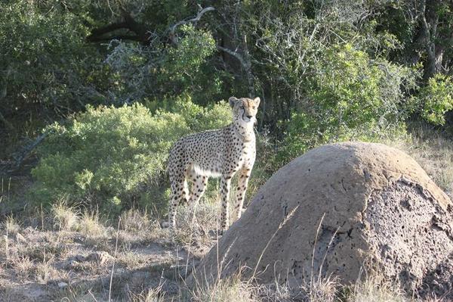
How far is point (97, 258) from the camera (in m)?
14.516
